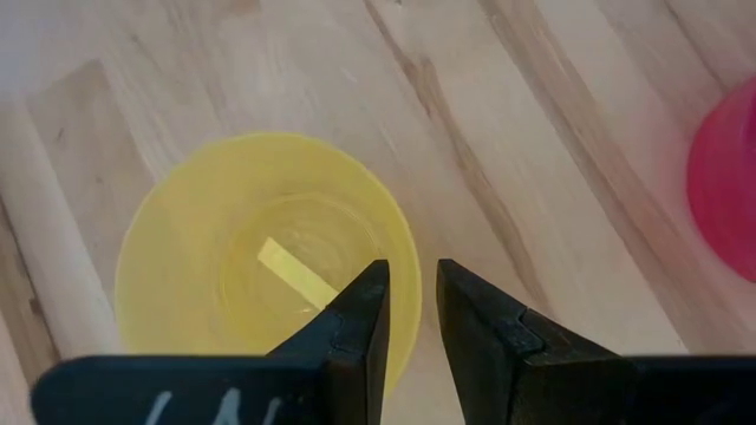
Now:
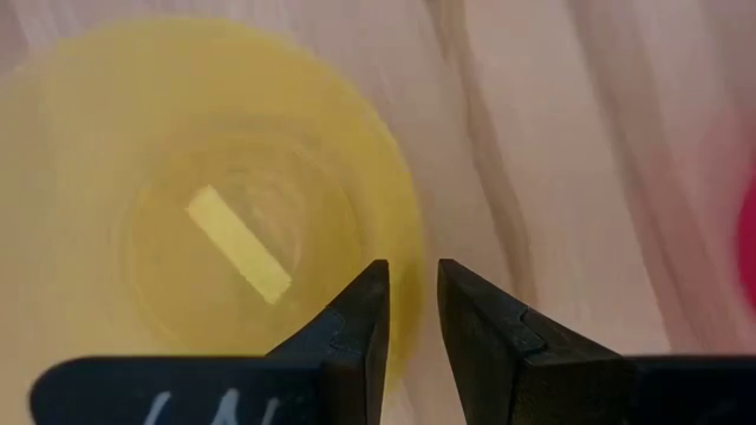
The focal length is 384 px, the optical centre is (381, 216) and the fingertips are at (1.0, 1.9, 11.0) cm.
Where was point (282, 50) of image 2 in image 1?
[312, 143]
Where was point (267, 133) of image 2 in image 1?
[310, 199]
